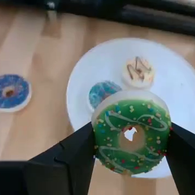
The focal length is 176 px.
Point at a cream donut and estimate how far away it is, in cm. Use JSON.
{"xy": [138, 70], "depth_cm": 25.7}
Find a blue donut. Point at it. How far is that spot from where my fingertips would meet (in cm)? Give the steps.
Where the fingertips would meet: pixel (131, 130), depth ≈ 11.0 cm
Blue donut: pixel (101, 92), depth ≈ 22.9 cm
Ahead = object depth - fingertip depth = 22.9 - 11.0 = 11.9 cm
Right of the fingertips ≈ -2.7 cm
Down from the fingertips ≈ -2.8 cm
Straight-line distance = √(ahead² + right² + down²) = √(11.9² + (-2.7)² + (-2.8)²) = 12.5 cm
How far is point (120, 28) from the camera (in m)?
0.32
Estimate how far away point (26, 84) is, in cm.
22.6
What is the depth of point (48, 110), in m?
0.23
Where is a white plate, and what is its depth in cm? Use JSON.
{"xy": [184, 103], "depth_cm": 25.6}
